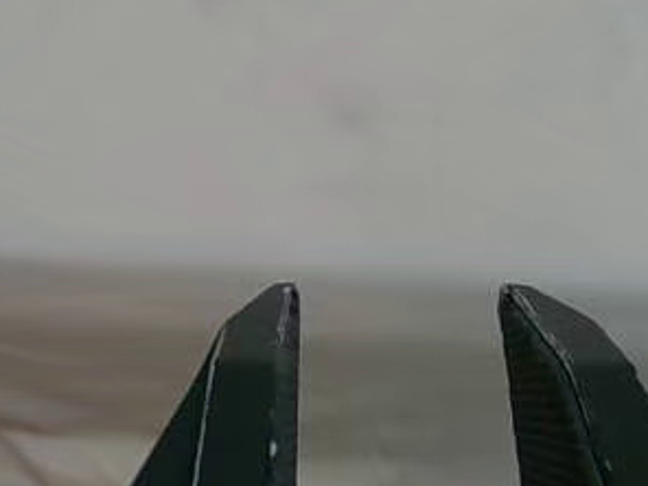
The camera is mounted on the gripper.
how far away is the surface at (x=537, y=226) from the camera in this shot
A rough figure will do.
504 mm
How far is the surface at (x=526, y=353) away from the surface at (x=620, y=5)? A rough figure will do.
587 mm
What's the distance from my viewpoint to the surface at (x=620, y=5)? A rough figure will do.
624 mm
Tell me how far it is between the surface at (x=537, y=226) and the surface at (x=565, y=206). A rough figure will do.
24 mm
How far away from the viewer does the surface at (x=320, y=156) sit? A rough figure will do.
521 mm
quick check: the surface at (x=627, y=386) or the surface at (x=47, y=467) closer to cam?
the surface at (x=627, y=386)
Which has the larger distance to the camera, the surface at (x=565, y=206) or the surface at (x=526, y=353)?
the surface at (x=565, y=206)
Can you estimate how far the surface at (x=627, y=386) is from the surface at (x=320, y=156)? A rough figure will do.
441 mm
